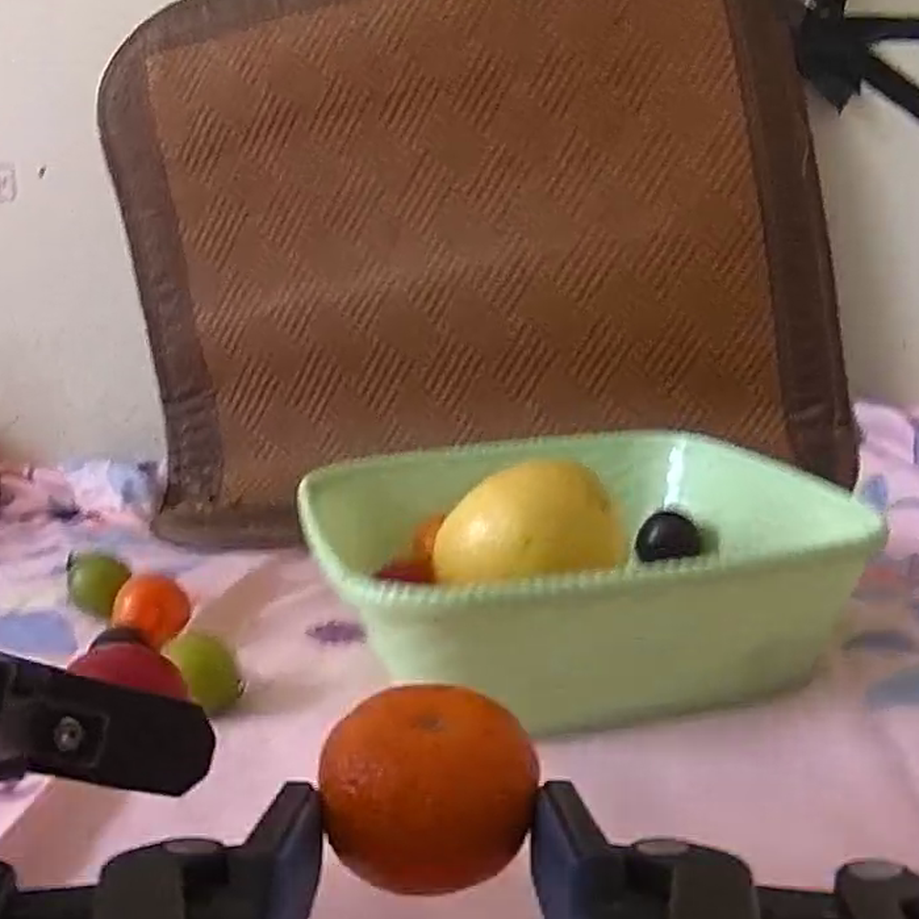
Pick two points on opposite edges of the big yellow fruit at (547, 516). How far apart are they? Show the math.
Physical size ≈ 5.7 cm
Edge pixels: (438, 529), (614, 509)
Apparent size = √((614 − 438)² + (529 − 509)²) = 177 px
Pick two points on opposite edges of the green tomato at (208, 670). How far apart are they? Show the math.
Physical size ≈ 2.7 cm
Edge pixels: (183, 632), (231, 705)
Apparent size = √((231 − 183)² + (705 − 632)²) = 87 px
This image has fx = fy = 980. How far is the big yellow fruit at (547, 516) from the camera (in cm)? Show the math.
Depth = focal length × physical size ÷ apparent size = 980 × 5.7 ÷ 177 = 31.6 cm
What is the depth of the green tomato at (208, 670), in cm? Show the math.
Depth = focal length × physical size ÷ apparent size = 980 × 2.7 ÷ 87 = 30.4 cm
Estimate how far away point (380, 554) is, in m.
0.392
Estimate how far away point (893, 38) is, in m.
0.422
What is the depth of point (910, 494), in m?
0.427
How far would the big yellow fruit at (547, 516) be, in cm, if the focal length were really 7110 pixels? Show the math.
Depth = focal length × physical size ÷ apparent size = 7110 × 5.7 ÷ 177 = 229.0 cm
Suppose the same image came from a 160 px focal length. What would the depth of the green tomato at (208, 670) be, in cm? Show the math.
Depth = focal length × physical size ÷ apparent size = 160 × 2.7 ÷ 87 = 5.0 cm
